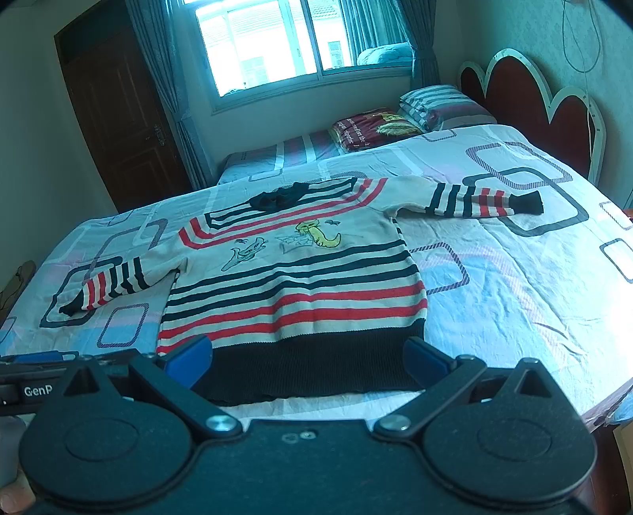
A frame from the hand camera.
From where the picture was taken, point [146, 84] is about 1687 mm away.
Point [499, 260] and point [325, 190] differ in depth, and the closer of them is point [499, 260].
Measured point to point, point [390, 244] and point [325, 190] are 268 mm apart.
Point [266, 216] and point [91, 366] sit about 587 mm from each other.
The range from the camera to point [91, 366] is 68 mm.
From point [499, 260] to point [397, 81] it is 2132 mm.
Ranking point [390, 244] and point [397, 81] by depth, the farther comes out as point [397, 81].
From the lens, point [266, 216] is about 635 mm away.
